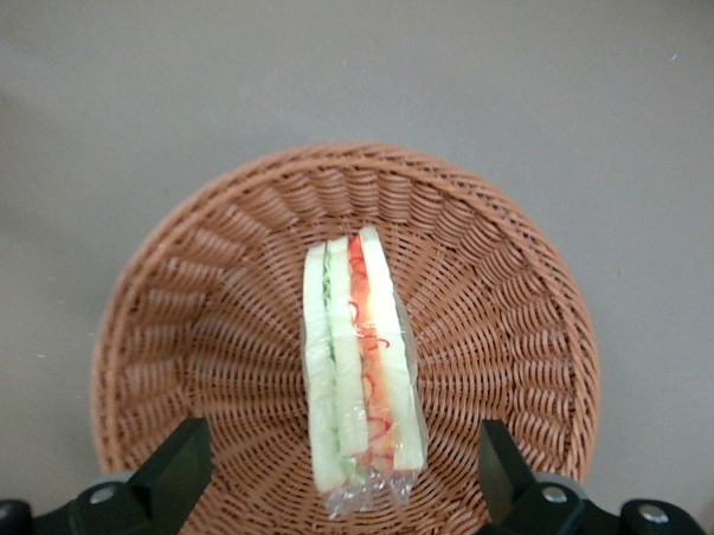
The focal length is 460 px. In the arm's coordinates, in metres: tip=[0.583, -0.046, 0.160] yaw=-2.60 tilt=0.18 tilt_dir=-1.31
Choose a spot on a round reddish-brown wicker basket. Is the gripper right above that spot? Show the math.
Round reddish-brown wicker basket: at (497, 288)
Where the gripper would land: (350, 394)
Gap right in the picture ≈ 0.096 m
Gap up in the picture ≈ 0.047 m
Picture right, in the arm's axes = (cos(yaw), sin(yaw)) = (cos(-2.60), sin(-2.60)) = (-0.857, -0.516)
Picture up, in the arm's axes = (-sin(yaw), cos(yaw)) = (0.516, -0.857)
Move = gap right · picture right + gap up · picture up = 0.096 · (-0.857, -0.516) + 0.047 · (0.516, -0.857) = (-0.058, -0.090) m
Goal = tip + move = (0.583, -0.046) + (-0.058, -0.090) = (0.525, -0.136) m
Distance to move = √((-0.058)² + (-0.090)²) = 0.107 m
Lined up (within 0.02 m)? 0.107 ≥ 0.02, so no
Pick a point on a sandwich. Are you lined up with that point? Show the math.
Sandwich: at (358, 367)
Where the gripper would land: (350, 394)
Gap right in the picture ≈ 0.004 m
Gap up in the picture ≈ 0.012 m
Picture right, in the arm's axes = (cos(yaw), sin(yaw)) = (cos(-2.60), sin(-2.60)) = (-0.857, -0.516)
Picture up, in the arm's axes = (-sin(yaw), cos(yaw)) = (0.516, -0.857)
Move = gap right · picture right + gap up · picture up = 0.004 · (-0.857, -0.516) + 0.012 · (0.516, -0.857) = (0.003, -0.012) m
Goal = tip + move = (0.583, -0.046) + (0.003, -0.012) = (0.586, -0.058) m
Distance to move = √(0.003² + (-0.012)²) = 0.012 m
Lined up (within 0.02 m)? 0.012 < 0.02, so yes
